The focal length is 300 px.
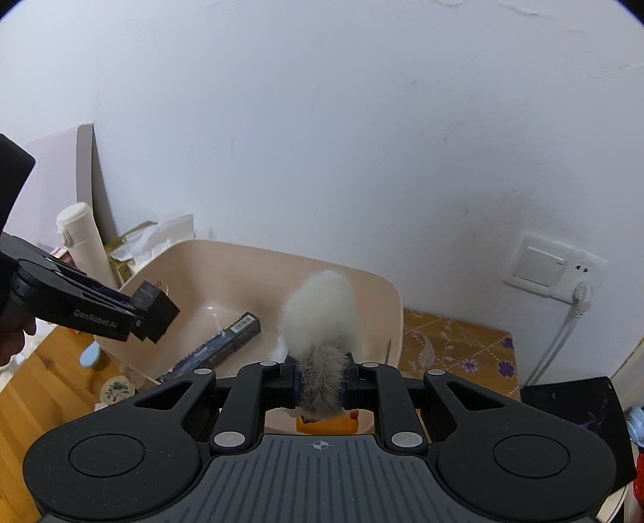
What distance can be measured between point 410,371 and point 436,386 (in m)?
0.312

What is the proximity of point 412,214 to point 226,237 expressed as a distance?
30.8 centimetres

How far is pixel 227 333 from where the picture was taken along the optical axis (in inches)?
14.59

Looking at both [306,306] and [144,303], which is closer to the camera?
[306,306]

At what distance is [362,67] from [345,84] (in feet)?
0.100

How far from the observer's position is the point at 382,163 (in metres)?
0.351

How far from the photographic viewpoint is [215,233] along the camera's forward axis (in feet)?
1.636

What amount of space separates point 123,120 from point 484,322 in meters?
0.731

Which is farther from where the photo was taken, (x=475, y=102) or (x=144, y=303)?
(x=475, y=102)

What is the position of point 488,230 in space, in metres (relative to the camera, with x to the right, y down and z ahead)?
(0.222, -0.070, 0.352)

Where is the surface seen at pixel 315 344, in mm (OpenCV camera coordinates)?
(-2, 25, 119)

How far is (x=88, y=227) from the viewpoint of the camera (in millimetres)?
342

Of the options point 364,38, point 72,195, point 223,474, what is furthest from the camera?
point 72,195

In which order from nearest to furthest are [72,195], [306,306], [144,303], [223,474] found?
[223,474] < [306,306] < [144,303] < [72,195]

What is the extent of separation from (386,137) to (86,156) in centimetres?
58.8

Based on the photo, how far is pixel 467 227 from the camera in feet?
1.183

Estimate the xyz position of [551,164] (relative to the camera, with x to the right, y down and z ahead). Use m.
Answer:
(0.288, -0.148, 0.271)

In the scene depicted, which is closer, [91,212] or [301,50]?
[301,50]

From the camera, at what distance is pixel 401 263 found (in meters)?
0.423

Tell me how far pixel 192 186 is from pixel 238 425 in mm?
480

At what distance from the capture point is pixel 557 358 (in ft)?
1.336

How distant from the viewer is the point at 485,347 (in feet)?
1.313

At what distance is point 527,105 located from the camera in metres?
0.245
